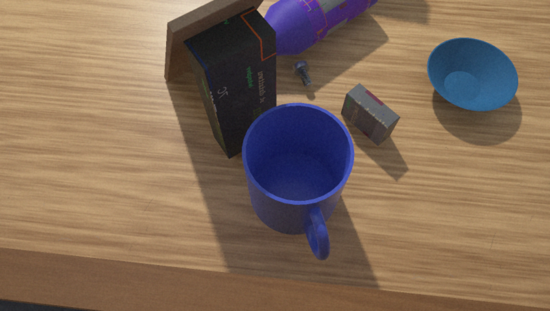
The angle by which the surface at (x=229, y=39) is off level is 0 deg.
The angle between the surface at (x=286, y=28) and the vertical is 47 deg.
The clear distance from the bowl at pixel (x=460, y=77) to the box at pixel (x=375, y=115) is 62 mm.
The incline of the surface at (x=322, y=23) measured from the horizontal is 63 deg.
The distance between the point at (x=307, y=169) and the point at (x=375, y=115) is 90 mm.
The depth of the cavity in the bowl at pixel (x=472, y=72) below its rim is 26 mm.
